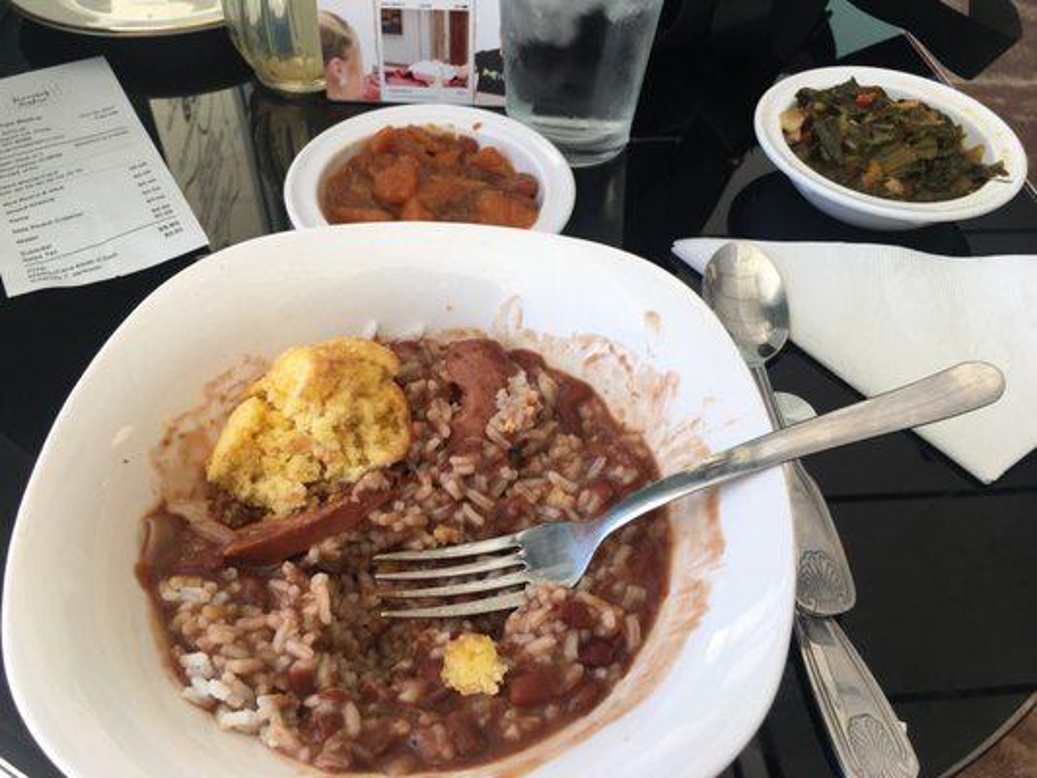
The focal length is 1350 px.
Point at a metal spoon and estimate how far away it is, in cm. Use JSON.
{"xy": [757, 341], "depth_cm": 50.5}
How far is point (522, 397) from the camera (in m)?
0.426
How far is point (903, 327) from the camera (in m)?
0.518
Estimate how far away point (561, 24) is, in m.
0.546
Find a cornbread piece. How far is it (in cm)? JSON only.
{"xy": [314, 426], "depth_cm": 40.8}
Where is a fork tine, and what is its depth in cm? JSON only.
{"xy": [464, 586], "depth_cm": 39.4}
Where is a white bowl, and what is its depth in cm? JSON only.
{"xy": [448, 117], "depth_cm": 56.6}
